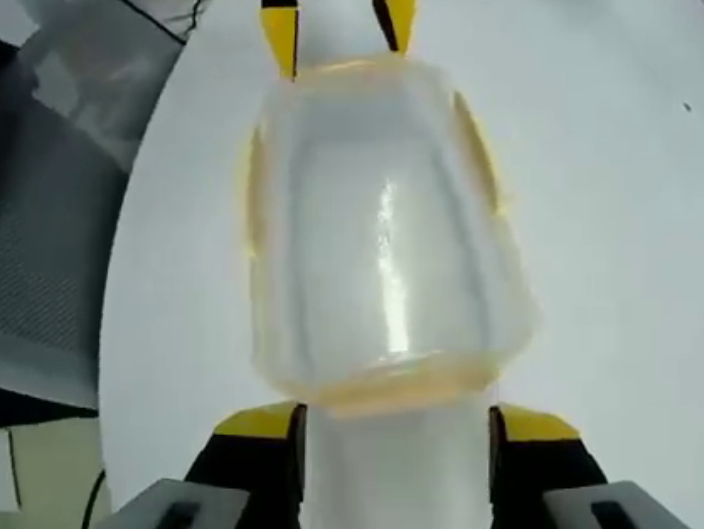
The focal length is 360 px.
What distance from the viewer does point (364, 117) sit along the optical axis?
264mm

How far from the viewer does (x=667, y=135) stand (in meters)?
0.22

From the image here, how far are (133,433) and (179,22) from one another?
81.2cm

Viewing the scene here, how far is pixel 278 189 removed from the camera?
0.812ft

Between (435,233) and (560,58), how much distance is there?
0.26 metres

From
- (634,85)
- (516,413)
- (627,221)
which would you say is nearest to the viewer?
(516,413)

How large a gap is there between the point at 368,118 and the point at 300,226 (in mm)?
104

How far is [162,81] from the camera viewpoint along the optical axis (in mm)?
362

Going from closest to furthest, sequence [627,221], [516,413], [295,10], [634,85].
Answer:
[516,413] < [295,10] < [627,221] < [634,85]

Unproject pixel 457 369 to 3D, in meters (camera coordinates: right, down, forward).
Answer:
(0.056, 0.058, 0.183)

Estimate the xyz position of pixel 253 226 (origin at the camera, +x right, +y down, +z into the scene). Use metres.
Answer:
(-0.068, -0.025, 0.238)

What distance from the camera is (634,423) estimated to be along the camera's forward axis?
15.0 cm

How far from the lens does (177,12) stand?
592 millimetres

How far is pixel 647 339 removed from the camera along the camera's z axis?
167mm

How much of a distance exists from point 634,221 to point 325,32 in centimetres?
34.5

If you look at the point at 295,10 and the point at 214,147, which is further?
the point at 214,147

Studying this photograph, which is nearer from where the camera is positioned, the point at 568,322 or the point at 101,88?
the point at 568,322

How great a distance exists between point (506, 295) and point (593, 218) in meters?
0.09

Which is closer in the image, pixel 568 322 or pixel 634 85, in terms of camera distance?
pixel 568 322

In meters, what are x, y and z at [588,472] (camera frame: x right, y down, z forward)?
(0.052, 0.049, 0.058)

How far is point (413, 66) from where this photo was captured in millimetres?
284

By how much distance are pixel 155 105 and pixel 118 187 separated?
12.1 centimetres

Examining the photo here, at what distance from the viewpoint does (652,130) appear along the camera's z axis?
0.747ft
